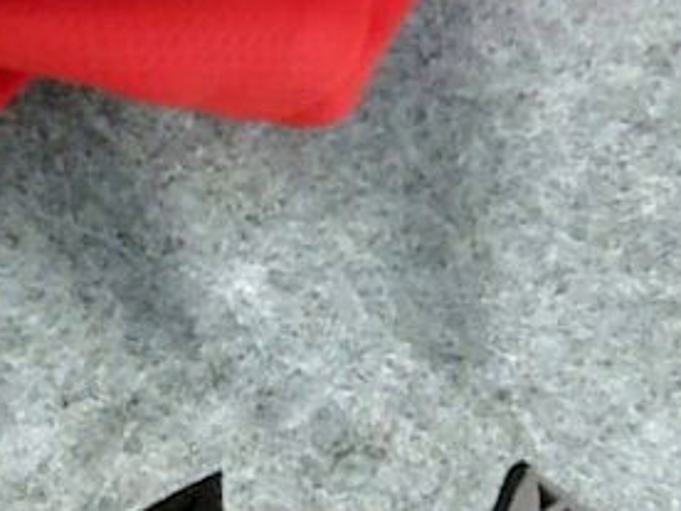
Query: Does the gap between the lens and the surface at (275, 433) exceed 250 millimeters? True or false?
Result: False.
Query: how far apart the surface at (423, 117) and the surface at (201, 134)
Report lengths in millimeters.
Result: Taking depth into account, the surface at (423, 117) and the surface at (201, 134) are 25 millimeters apart.
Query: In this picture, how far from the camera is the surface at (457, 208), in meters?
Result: From the lens, the surface at (457, 208) is about 0.129 meters away.
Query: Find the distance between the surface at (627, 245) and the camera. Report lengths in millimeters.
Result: In this image, the depth of the surface at (627, 245) is roughly 133 millimeters.
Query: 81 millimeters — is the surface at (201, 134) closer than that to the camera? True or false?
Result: False.
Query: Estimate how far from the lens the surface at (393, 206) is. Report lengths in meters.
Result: The surface at (393, 206) appears at a camera distance of 0.128 meters.
